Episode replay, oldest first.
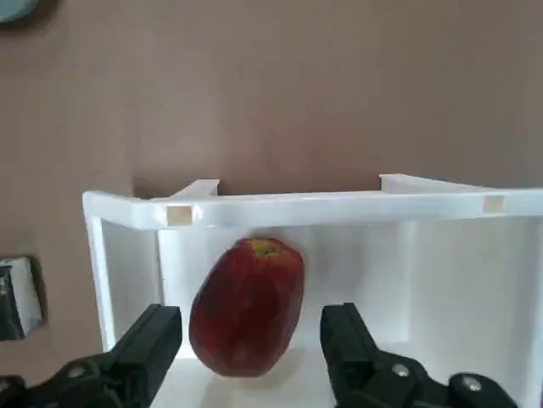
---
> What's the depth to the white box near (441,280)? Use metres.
About 0.226 m.
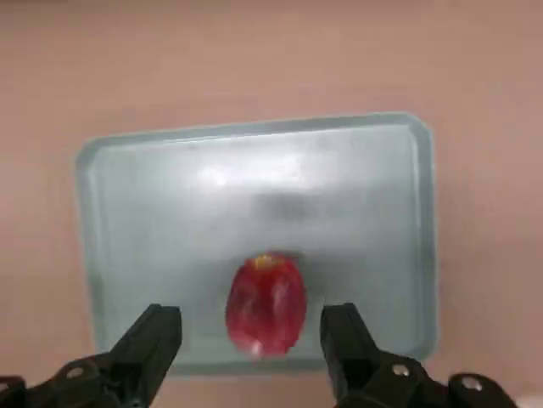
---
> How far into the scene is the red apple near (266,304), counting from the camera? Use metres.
About 0.260 m.
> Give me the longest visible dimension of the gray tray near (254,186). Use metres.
About 0.363 m.
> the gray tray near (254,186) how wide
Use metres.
About 0.255 m.
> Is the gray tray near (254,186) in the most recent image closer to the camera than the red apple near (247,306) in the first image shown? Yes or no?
No.
